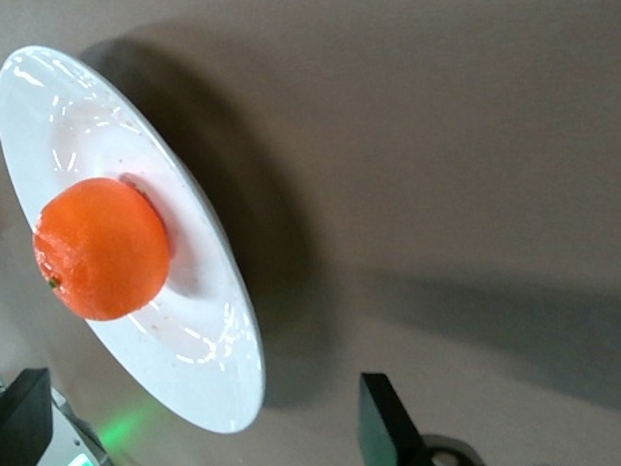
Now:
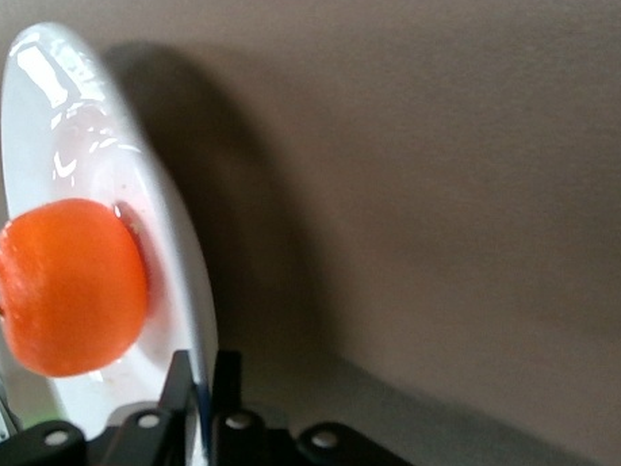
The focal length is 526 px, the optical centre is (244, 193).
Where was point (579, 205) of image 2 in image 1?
[336, 45]
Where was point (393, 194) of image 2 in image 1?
[254, 84]
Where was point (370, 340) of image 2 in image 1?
[278, 193]
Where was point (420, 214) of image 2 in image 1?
[271, 90]
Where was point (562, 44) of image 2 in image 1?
out of view
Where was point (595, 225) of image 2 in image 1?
[347, 54]
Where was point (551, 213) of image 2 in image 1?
[327, 56]
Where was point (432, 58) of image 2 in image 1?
out of view
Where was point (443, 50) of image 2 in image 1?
out of view
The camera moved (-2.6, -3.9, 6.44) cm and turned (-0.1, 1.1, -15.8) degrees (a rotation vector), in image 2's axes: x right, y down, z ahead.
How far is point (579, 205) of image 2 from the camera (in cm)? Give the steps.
Match in image 1: (336, 45)
Lens distortion: small
Without the rotation = (336, 45) rotated by (0.1, -1.1, 15.8) degrees = (363, 74)
Disparity in x = 363 - 579 = -216 px
Pixels from centre = 363 - 244 = 119 px
Depth = (focal length * move right - pixels from centre * move ahead) / disparity = (526 * (-2.6) - 119 * 6.44) / (-216) = (-1367.6 - 766.36) / (-216) = -2133.96 / (-216) = 9.9 cm
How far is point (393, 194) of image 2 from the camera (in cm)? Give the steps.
Match in image 1: (254, 84)
Lens distortion: small
Without the rotation = (254, 84) rotated by (0.1, -1.1, 15.8) degrees = (273, 89)
Disparity in x = 273 - 393 = -120 px
Pixels from centre = 273 - 244 = 29 px
Depth = (focal length * move right - pixels from centre * move ahead) / disparity = (526 * (-2.6) - 29 * 6.44) / (-120) = (-1367.6 - 186.76) / (-120) = -1554.36 / (-120) = 13.0 cm
